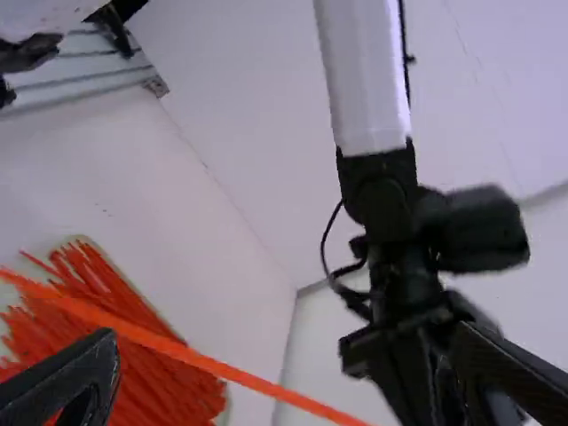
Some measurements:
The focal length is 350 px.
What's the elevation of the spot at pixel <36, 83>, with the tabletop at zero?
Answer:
34 millimeters
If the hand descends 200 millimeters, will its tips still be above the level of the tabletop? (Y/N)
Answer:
Y
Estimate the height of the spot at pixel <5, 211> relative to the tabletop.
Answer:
0 millimeters
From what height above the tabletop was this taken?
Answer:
417 millimeters
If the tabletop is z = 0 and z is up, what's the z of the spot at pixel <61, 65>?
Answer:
34 millimeters
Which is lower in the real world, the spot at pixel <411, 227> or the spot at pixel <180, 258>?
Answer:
the spot at pixel <180, 258>
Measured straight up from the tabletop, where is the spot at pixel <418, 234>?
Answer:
401 millimeters
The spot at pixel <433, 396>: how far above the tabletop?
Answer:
374 millimeters
